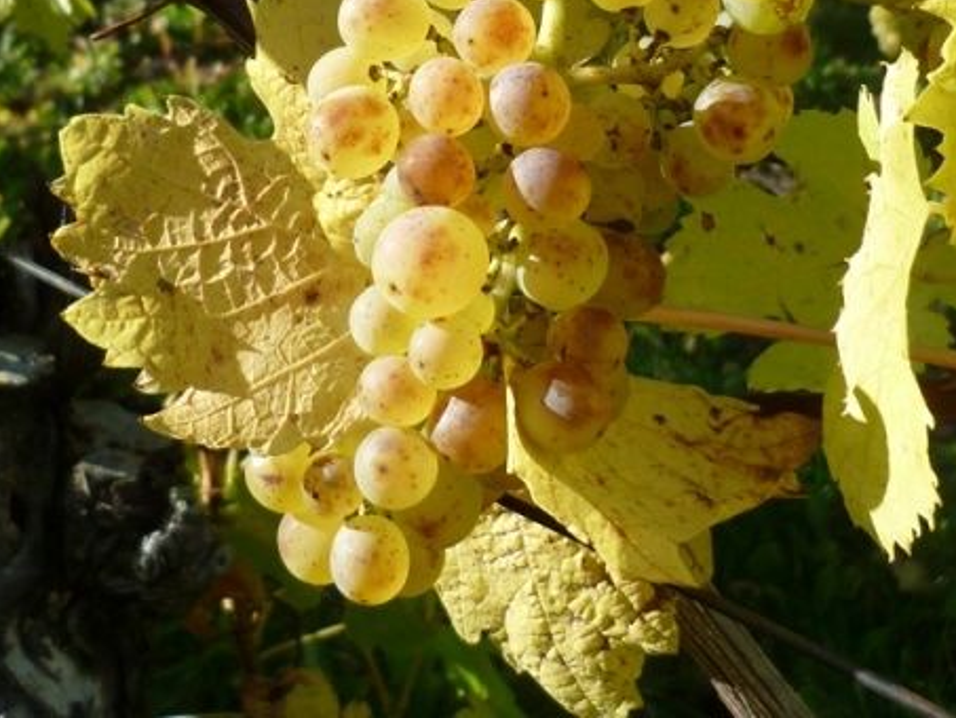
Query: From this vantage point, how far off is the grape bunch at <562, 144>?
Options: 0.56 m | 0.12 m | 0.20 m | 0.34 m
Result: 0.34 m
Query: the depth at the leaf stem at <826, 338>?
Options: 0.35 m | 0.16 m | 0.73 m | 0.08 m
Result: 0.35 m
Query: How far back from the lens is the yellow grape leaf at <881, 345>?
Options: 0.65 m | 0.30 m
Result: 0.30 m
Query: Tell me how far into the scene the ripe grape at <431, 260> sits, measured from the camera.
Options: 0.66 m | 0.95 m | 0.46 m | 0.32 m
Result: 0.32 m
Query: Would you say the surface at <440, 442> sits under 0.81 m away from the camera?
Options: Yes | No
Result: Yes
